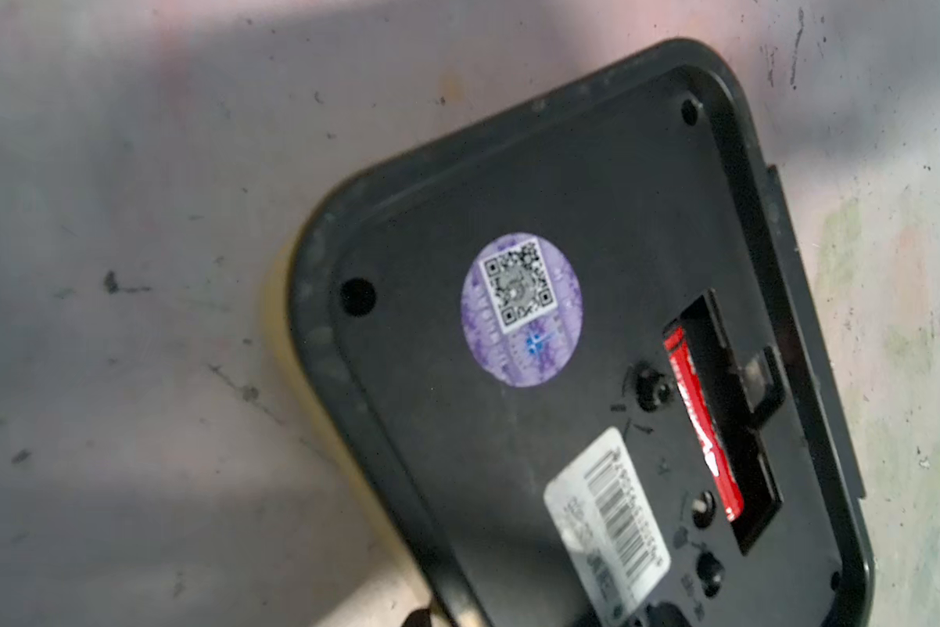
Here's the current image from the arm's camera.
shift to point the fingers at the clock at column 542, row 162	Left: 0.0 inches, up: 2.7 inches.
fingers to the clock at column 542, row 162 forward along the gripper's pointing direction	1.2 inches.
